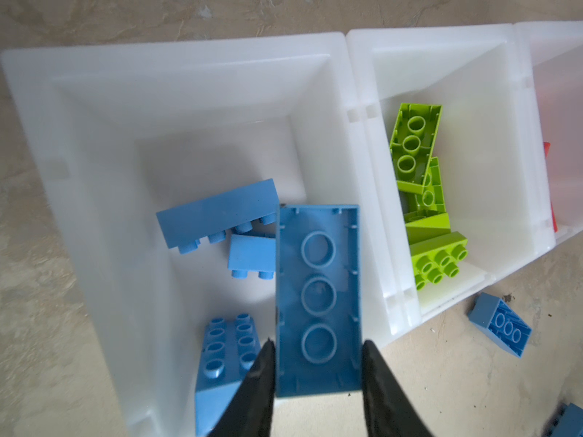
If the photo is revealed on screen with an upward wipe, which of the light blue plastic brick at pixel (318, 323) or the lime green lego at pixel (413, 138) shows up first?

the light blue plastic brick

Does dragging the blue lego at pixel (194, 220) rightward take it away from the middle of the image?

no

Scanning the photo from its right edge to its left, does the centre come after or before the lime green lego at pixel (413, 138)?

after

If the rule is 'grab the blue lego at pixel (194, 220) unless it is closer to the camera than the light blue plastic brick at pixel (318, 323)', should the blue lego at pixel (194, 220) be grabbed?

yes

Moving the light blue plastic brick at pixel (318, 323) and the lime green lego at pixel (413, 138) only sideways so that one eclipses the other as seen from the camera, which does the eclipsing, the lime green lego at pixel (413, 138) or the light blue plastic brick at pixel (318, 323)?

the light blue plastic brick

A person stands in front of the camera, facing it. Which of their hands, left or right, is nearer to the blue lego at pixel (194, 220)?

right

